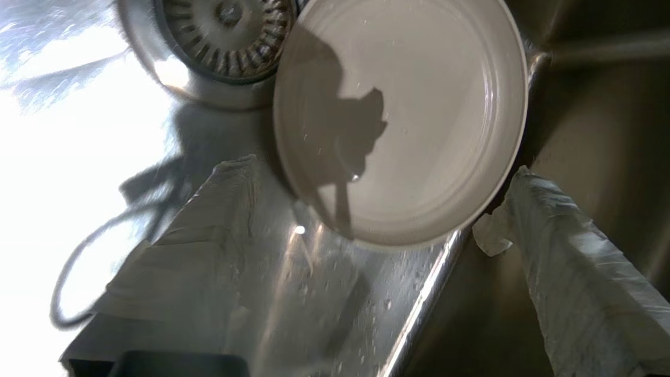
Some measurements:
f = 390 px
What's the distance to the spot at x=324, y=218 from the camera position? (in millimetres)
approx. 286 mm
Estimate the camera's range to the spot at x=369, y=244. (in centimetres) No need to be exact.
approx. 31 cm
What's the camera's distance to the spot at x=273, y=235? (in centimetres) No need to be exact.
approx. 29 cm
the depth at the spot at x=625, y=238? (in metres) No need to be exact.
approx. 0.24 m
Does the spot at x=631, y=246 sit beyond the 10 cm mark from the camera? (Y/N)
Y
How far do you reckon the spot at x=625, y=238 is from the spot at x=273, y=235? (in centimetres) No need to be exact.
approx. 24 cm
